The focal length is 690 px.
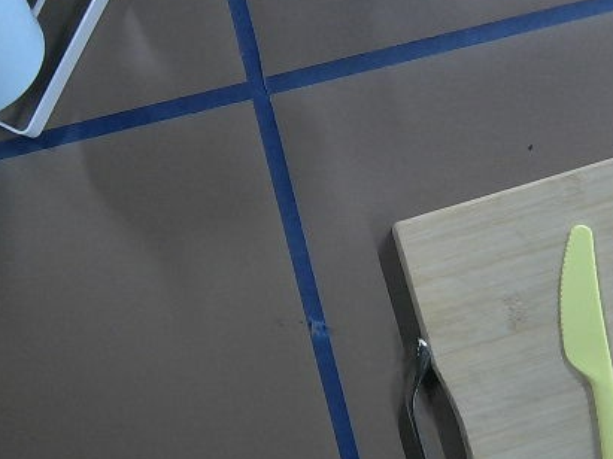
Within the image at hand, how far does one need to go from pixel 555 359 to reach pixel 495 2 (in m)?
0.196

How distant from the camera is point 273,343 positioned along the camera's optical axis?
37.6 centimetres

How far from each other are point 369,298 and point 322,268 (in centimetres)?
3.0

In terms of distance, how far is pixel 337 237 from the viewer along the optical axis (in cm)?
37.6

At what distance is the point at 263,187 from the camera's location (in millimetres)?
379

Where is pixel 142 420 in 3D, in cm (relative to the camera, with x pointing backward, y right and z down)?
(-37.7, -8.8, 10.3)

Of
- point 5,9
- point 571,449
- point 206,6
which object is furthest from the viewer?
point 206,6

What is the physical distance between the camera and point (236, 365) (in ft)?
1.233

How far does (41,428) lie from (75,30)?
0.704 feet

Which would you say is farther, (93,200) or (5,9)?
(93,200)

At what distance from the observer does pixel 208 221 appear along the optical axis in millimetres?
380

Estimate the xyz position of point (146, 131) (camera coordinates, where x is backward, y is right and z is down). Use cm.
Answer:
(-38.3, -8.6, -5.3)

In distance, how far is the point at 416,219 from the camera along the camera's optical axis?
1.193 feet

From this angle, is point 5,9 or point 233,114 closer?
point 5,9

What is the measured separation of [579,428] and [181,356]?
0.215 m

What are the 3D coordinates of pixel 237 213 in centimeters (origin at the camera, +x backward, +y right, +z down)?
(-37.9, -3.7, -0.8)

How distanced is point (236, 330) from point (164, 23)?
0.562 ft

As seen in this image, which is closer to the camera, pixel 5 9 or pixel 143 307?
pixel 5 9

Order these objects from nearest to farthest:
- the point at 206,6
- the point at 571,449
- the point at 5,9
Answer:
the point at 5,9, the point at 571,449, the point at 206,6

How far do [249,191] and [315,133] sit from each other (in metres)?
0.048

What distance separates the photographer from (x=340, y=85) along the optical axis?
37.9cm

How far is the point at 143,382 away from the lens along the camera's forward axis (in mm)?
378

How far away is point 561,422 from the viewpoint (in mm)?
356
